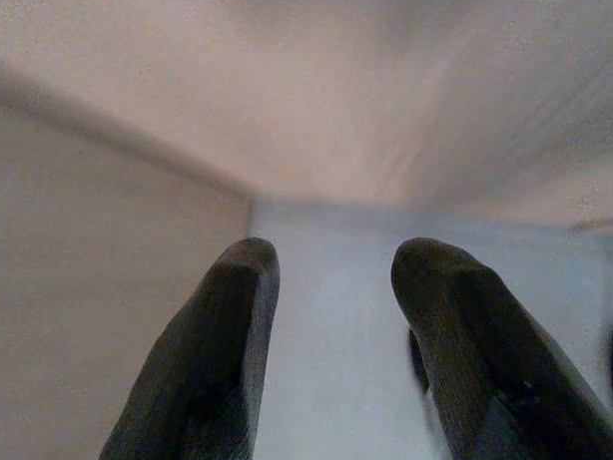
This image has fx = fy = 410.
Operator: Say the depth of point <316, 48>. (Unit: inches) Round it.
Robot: approx. 7 inches
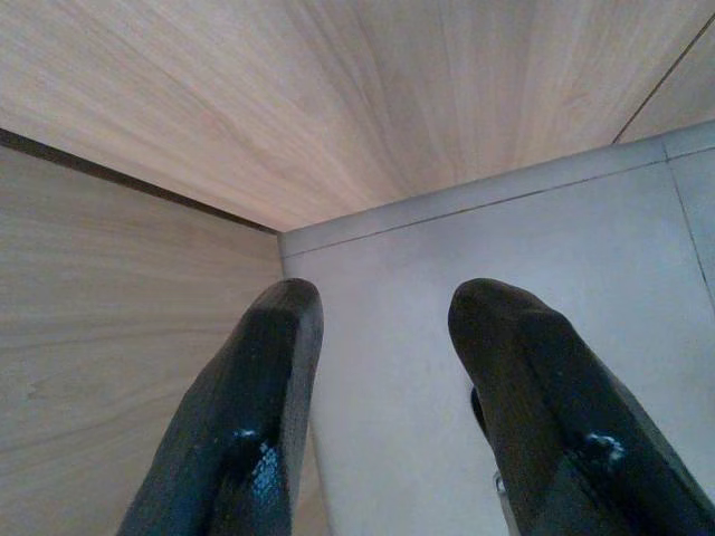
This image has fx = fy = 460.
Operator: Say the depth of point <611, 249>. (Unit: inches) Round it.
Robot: approx. 25 inches
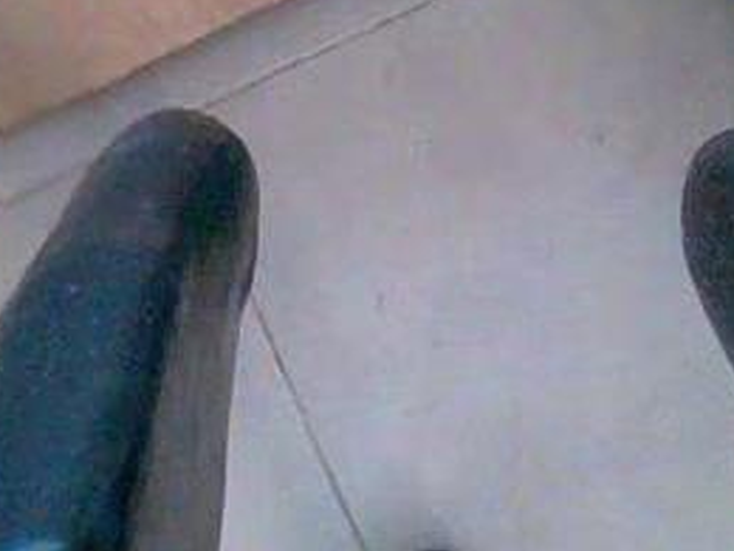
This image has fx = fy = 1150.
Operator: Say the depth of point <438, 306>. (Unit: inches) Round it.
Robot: approx. 27 inches
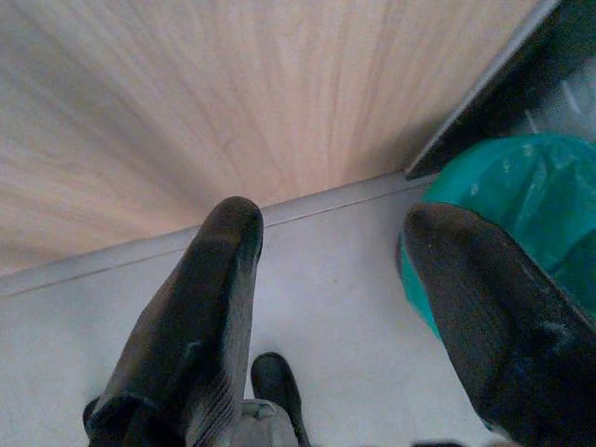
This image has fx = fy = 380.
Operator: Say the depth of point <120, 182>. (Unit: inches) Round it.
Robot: approx. 15 inches
